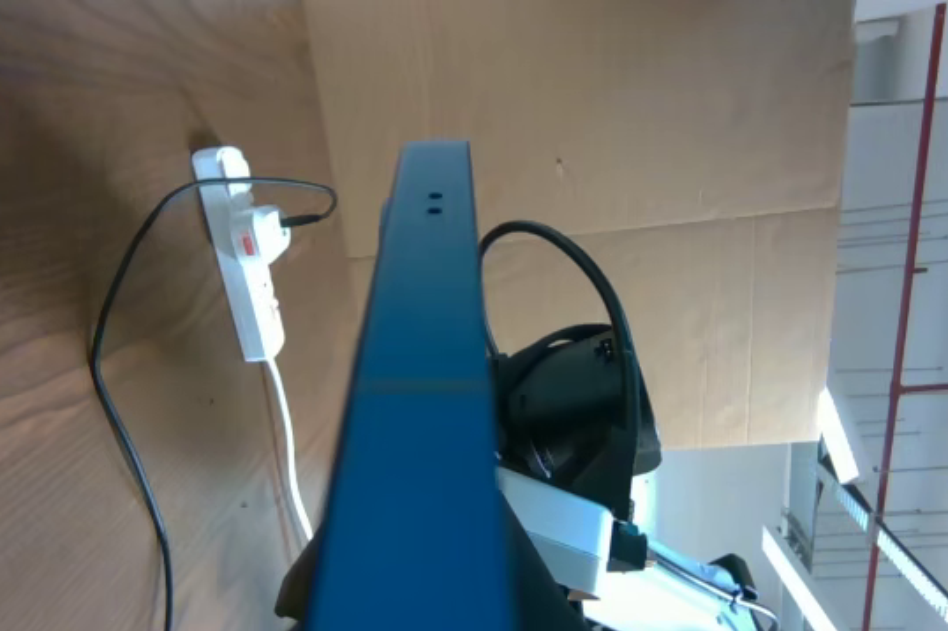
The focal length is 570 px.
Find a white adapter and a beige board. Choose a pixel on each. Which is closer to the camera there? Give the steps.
White adapter: at (244, 226), depth: about 51.2 cm
Beige board: at (647, 111), depth: about 84.8 cm
Comparison: 51.2 < 84.8
Closer to the camera: white adapter
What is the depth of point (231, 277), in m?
0.546
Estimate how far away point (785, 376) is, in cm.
95.8
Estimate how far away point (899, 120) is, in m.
2.689
